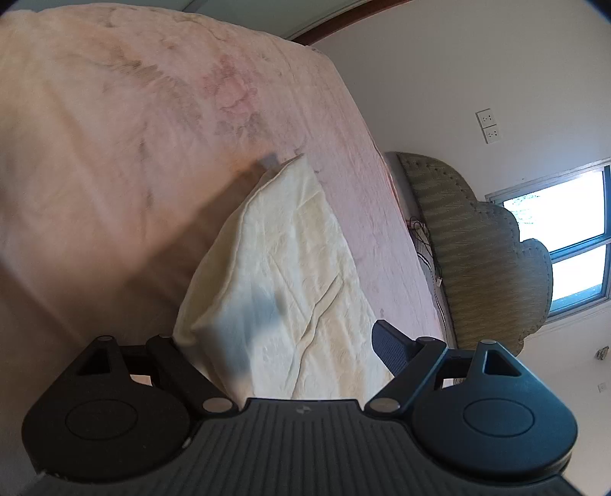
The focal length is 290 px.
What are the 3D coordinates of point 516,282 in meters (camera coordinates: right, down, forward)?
(1.346, 0.169, 1.432)

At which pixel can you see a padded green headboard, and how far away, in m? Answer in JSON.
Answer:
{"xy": [477, 244], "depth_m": 1.441}

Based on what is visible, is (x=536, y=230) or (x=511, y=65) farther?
(x=536, y=230)

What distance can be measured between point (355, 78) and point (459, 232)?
1.022 m

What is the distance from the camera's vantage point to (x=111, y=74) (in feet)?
0.359

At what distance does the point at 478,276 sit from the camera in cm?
152.1

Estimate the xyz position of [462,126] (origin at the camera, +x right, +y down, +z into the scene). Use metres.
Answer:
(0.819, -0.667, 1.196)

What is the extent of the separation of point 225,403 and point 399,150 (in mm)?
1527

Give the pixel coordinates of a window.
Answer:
[565, 237]

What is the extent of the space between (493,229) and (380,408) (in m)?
1.695

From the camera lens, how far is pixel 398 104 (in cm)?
124.8

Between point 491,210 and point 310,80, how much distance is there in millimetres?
1406

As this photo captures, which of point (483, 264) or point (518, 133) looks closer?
point (518, 133)

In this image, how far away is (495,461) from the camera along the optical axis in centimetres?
3.6

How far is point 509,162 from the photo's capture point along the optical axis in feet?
3.922

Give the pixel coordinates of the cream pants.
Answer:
[282, 275]

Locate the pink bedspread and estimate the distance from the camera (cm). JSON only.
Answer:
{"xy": [114, 153], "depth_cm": 11.4}

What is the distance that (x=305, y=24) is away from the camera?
1.034m

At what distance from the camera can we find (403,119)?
1281mm

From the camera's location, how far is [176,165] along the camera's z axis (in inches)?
5.95

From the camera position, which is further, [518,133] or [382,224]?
[518,133]
